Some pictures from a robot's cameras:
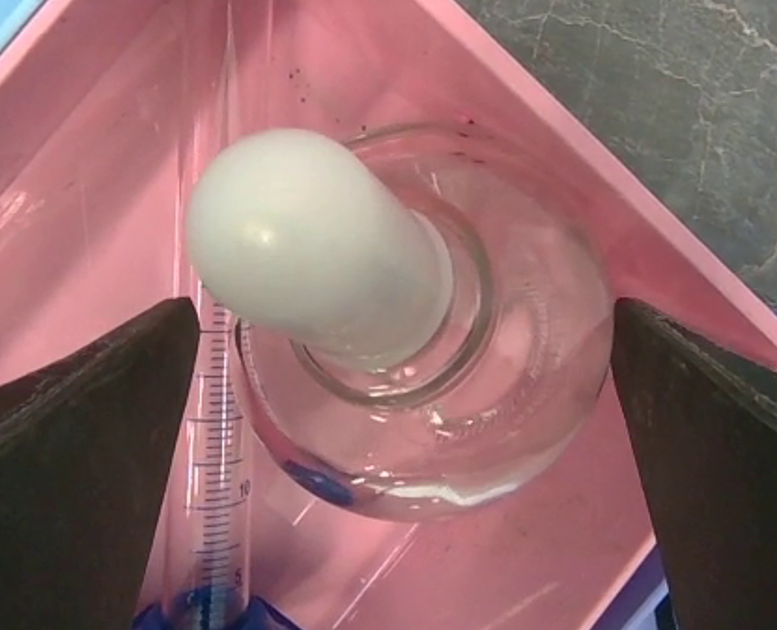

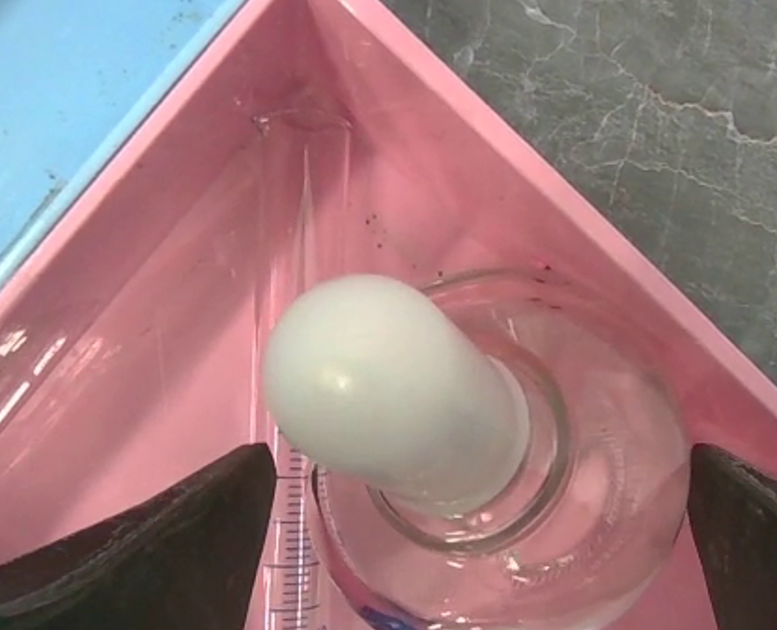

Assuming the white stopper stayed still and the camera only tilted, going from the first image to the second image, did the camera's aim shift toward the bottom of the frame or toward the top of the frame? Toward the top of the frame
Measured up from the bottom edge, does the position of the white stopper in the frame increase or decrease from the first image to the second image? Decrease
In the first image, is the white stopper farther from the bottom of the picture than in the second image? Yes
